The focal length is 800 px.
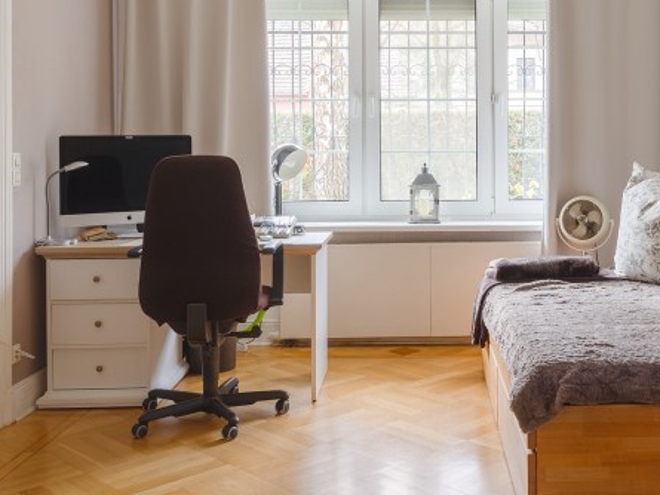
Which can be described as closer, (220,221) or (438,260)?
(220,221)

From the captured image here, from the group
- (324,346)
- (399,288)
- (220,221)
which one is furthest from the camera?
(399,288)

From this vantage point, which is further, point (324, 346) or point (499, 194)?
point (499, 194)

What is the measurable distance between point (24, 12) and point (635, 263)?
2.86 meters

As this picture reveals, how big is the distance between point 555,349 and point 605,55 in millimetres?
2455

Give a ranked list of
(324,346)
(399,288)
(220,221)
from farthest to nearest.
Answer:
(399,288) > (324,346) > (220,221)

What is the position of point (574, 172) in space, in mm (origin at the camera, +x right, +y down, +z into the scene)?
(1350, -409, 4250)

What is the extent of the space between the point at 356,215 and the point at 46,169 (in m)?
1.79

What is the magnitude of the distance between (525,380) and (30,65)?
2.63 m

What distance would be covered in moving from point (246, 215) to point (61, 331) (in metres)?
1.15

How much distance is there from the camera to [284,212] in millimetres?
4962

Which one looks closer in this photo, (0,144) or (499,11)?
(0,144)

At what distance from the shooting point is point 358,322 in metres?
4.64

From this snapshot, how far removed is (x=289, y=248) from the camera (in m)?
3.62

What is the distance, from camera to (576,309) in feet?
9.22

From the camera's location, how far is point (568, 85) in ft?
13.8

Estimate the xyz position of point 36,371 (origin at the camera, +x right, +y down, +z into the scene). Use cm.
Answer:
(-126, 53, 389)

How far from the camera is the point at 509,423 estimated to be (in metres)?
2.77

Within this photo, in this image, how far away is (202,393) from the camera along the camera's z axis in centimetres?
353

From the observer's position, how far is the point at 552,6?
415 cm

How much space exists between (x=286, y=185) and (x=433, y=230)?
3.42 feet

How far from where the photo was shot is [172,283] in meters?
3.23

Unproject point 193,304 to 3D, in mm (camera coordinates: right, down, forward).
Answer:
(-499, 208, 3227)
